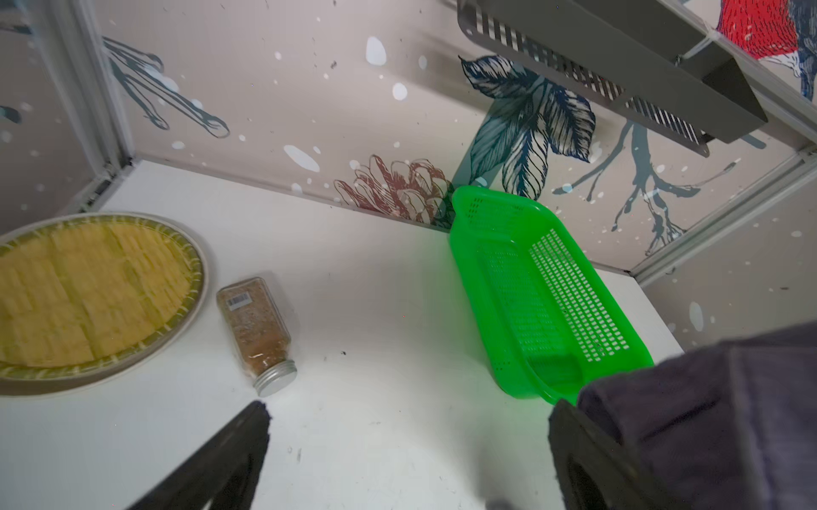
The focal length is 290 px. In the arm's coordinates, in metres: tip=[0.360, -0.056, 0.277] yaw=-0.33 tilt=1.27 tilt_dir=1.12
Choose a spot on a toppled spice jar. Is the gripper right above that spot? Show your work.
Toppled spice jar: pixel (245, 300)
Where the gripper would land: (304, 502)
Offset right in the image ≈ -0.106 m
Offset up in the image ≈ 0.151 m
Image right, in the arm's axes = (cos(yaw), sin(yaw)) = (cos(-0.33), sin(-0.33)) = (0.946, -0.324)
Image up, in the arm's axes = (-sin(yaw), cos(yaw)) = (0.324, 0.946)
Move = offset right × image right + offset up × image up = -0.106 × (0.946, -0.324) + 0.151 × (0.324, 0.946) = (-0.051, 0.177) m
Target = tip + move = (0.360, -0.056) + (-0.051, 0.177) = (0.309, 0.121) m
Length of the move = √((-0.051)² + 0.177²) = 0.184 m
Lined up (within 0.02 m)? 0.184 ≥ 0.02, so no
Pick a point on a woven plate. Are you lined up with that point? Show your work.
Woven plate: pixel (103, 285)
Where the gripper would land: (304, 502)
Offset right in the image ≈ -0.249 m
Offset up in the image ≈ 0.159 m
Image right, in the arm's axes = (cos(yaw), sin(yaw)) = (cos(-0.33), sin(-0.33)) = (0.946, -0.324)
Image up, in the arm's axes = (-sin(yaw), cos(yaw)) = (0.324, 0.946)
Move = offset right × image right + offset up × image up = -0.249 × (0.946, -0.324) + 0.159 × (0.324, 0.946) = (-0.184, 0.231) m
Target = tip + move = (0.360, -0.056) + (-0.184, 0.231) = (0.176, 0.175) m
Length of the move = √((-0.184)² + 0.231²) = 0.295 m
Lined up (within 0.02 m)? 0.295 ≥ 0.02, so no
